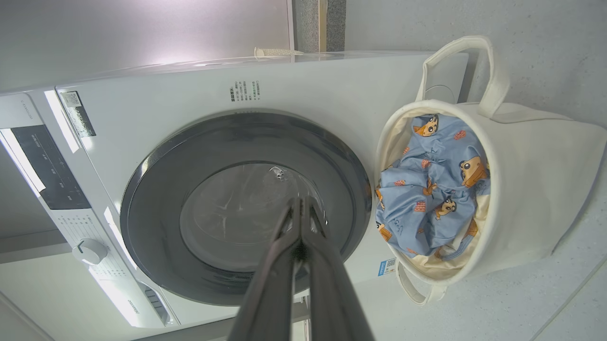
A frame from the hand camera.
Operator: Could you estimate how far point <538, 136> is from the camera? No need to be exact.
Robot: 28 cm
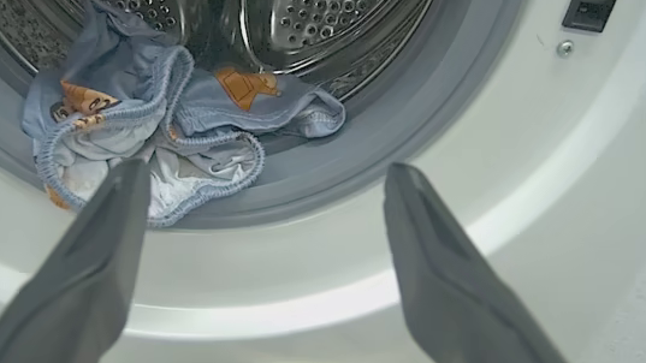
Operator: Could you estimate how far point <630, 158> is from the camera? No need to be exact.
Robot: 34 cm
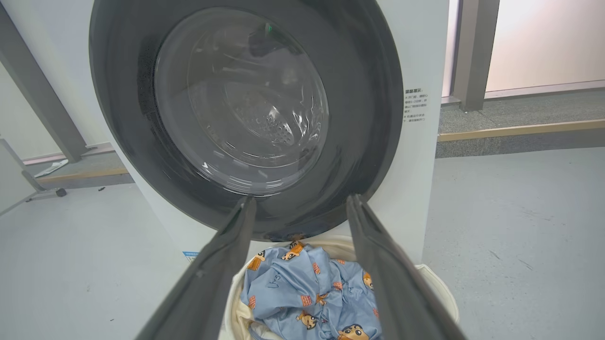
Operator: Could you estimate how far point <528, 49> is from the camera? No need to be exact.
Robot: 106 cm
